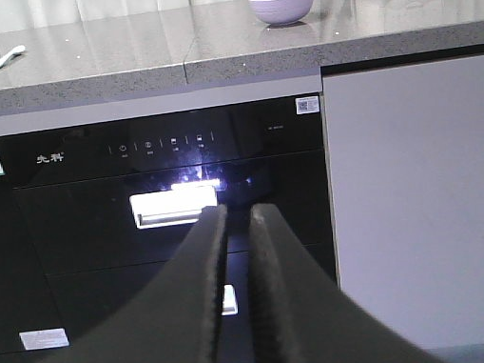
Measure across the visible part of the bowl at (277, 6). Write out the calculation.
Real span ≈ 11.2 cm
Endpoints: (253, 9), (312, 3)
Span in the image = √((312 − 253)² + (9 − 3)²) = 59 px
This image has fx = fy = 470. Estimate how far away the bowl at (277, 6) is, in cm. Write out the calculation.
Depth = focal length × real span ÷ span in the image = 470 × 11.2 ÷ 59 = 89.2 cm
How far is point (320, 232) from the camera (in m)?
0.925
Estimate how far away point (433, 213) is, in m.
0.902
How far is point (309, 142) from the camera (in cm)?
85.1
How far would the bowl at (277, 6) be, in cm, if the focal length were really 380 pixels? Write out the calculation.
Depth = focal length × real span ÷ span in the image = 380 × 11.2 ÷ 59 = 72.1 cm
